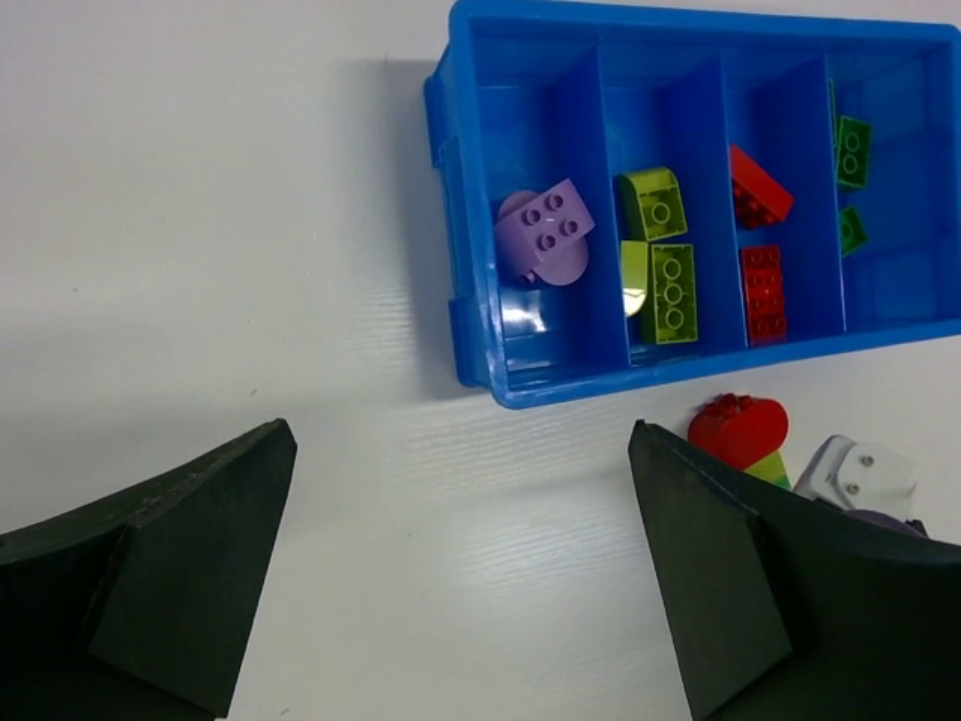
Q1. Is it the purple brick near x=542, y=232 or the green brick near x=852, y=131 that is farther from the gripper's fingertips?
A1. The green brick

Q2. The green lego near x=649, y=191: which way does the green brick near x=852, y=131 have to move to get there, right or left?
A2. Left

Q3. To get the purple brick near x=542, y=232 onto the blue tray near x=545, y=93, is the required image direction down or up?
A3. Up

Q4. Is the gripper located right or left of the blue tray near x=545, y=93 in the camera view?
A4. Left

